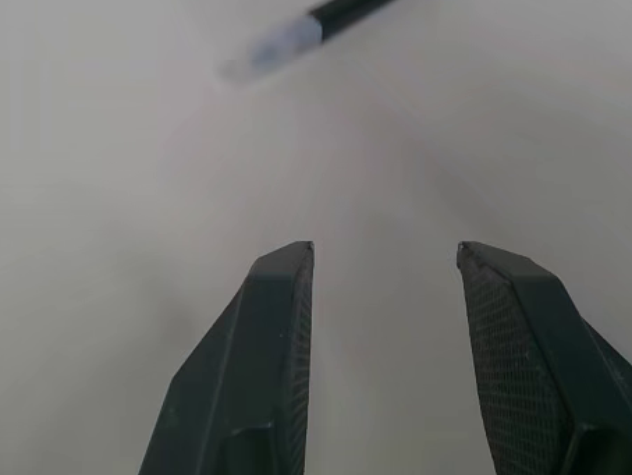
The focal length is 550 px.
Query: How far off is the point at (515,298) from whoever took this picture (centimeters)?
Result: Roughly 7.2 cm.
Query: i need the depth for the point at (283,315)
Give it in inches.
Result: Roughly 2.9 in.
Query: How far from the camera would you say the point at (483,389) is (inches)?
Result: Roughly 3.4 in.
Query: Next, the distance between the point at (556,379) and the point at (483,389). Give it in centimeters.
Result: Roughly 2.6 cm.
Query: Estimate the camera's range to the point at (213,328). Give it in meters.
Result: Roughly 0.074 m.
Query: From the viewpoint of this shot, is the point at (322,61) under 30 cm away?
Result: Yep.
